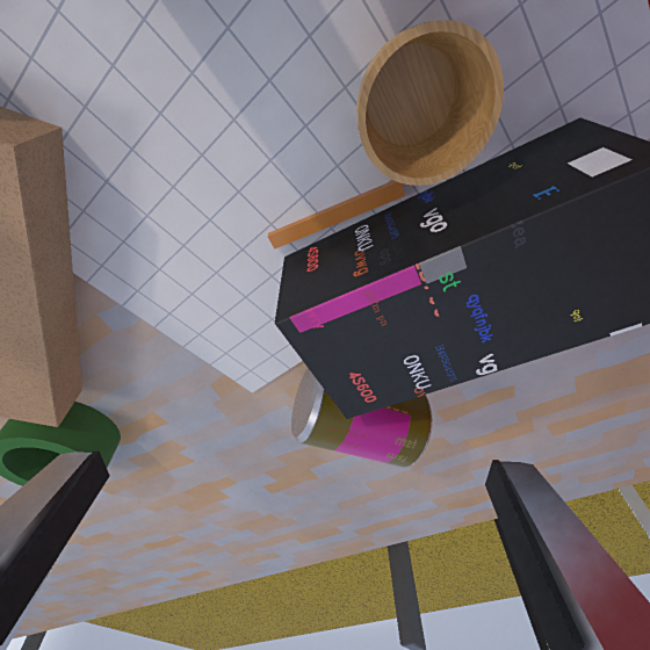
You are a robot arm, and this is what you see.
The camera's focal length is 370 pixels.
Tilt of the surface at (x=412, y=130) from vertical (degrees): 90
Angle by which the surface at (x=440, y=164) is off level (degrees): 87
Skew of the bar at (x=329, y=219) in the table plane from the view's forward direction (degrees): 68
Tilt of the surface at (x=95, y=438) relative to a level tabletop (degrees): 90
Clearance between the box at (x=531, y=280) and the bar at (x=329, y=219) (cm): 0.5
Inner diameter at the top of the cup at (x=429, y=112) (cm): 5.9
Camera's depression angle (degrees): 51
